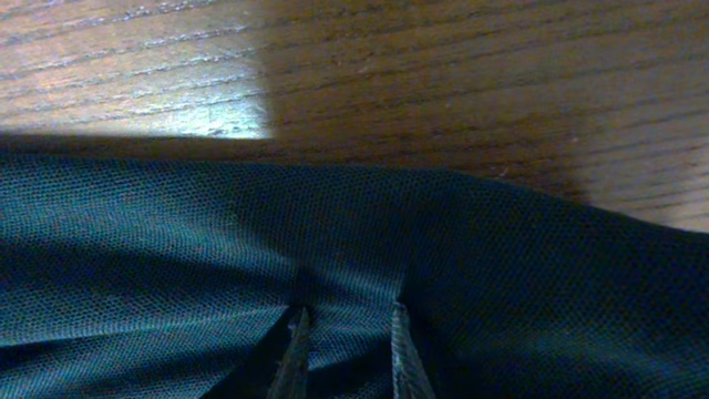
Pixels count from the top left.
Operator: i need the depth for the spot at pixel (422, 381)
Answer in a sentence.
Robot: The range from the camera to the spot at pixel (422, 381) is 2.5 inches.
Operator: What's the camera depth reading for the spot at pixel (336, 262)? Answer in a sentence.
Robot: The z-distance from the camera to the spot at pixel (336, 262) is 3.3 inches.
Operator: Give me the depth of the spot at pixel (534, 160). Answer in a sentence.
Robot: The spot at pixel (534, 160) lies at roughly 3.1 inches from the camera.
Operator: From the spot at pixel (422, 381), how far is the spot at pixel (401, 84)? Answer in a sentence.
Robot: The Euclidean distance from the spot at pixel (422, 381) to the spot at pixel (401, 84) measures 2.2 inches.
